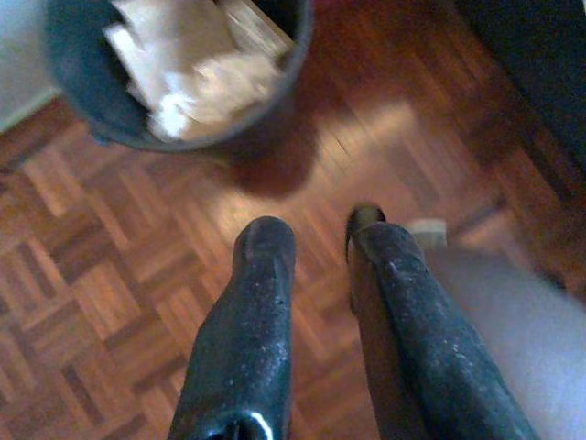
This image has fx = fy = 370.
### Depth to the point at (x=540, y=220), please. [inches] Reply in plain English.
The estimated depth of the point at (x=540, y=220) from the camera is 24 inches.

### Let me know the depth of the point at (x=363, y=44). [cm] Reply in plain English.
From where the picture was taken, the point at (x=363, y=44) is about 64 centimeters away.

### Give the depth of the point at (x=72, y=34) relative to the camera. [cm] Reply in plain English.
From the viewpoint of this photo, the point at (x=72, y=34) is 43 centimeters away.

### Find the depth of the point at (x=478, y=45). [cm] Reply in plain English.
The depth of the point at (x=478, y=45) is 62 centimeters.

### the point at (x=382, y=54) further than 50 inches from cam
No.

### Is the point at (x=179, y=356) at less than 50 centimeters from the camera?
No.

